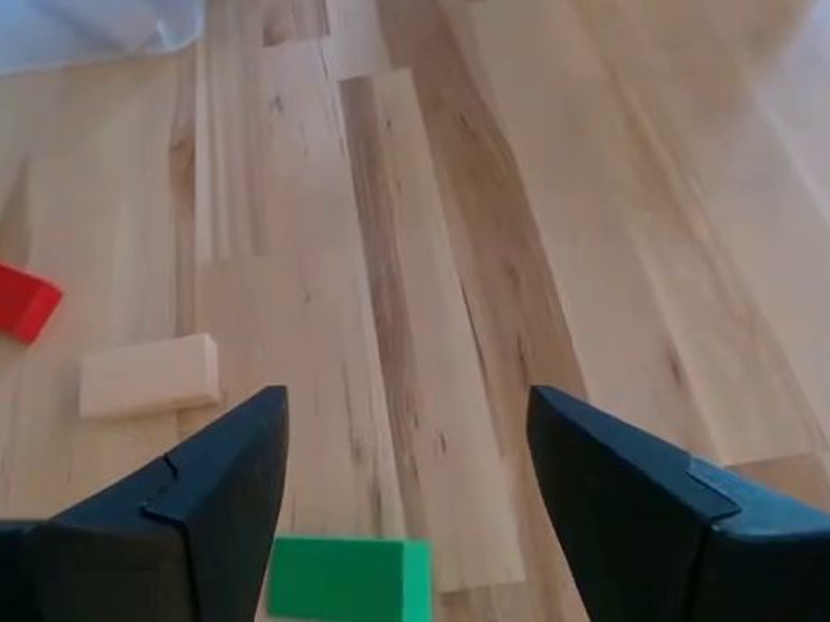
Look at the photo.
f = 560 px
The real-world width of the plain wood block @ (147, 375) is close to 3.3 cm.
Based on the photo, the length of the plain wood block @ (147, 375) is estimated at 6.4 cm.
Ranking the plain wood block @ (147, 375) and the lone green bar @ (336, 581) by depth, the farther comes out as the plain wood block.
